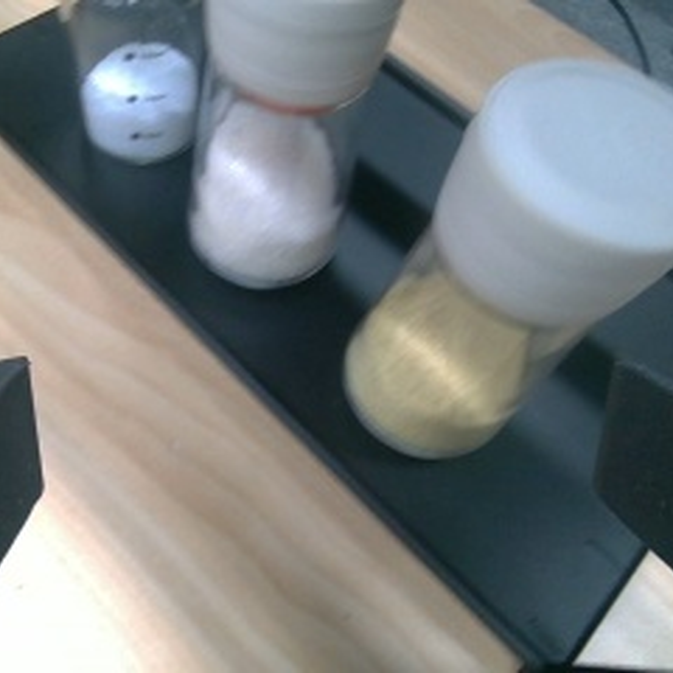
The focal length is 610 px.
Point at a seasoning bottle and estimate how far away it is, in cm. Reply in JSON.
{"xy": [590, 183], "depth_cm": 14.1}
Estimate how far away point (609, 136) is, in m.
0.147
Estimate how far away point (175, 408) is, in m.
0.262
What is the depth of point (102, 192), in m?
0.302
